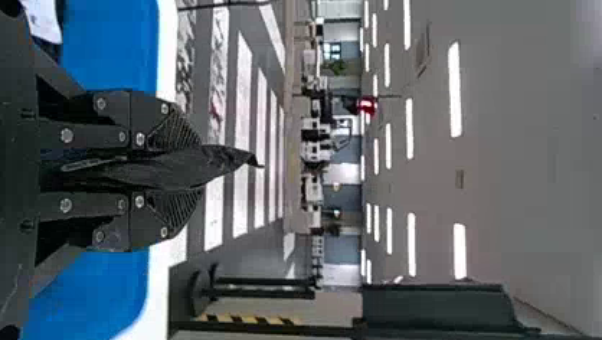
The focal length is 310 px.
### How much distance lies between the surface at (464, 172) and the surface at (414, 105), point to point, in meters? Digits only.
2.52

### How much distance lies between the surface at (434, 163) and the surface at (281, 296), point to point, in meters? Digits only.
3.56

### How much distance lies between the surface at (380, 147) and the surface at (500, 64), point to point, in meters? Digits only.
6.15

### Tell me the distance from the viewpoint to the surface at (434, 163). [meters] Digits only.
4.81

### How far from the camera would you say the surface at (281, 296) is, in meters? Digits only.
2.18

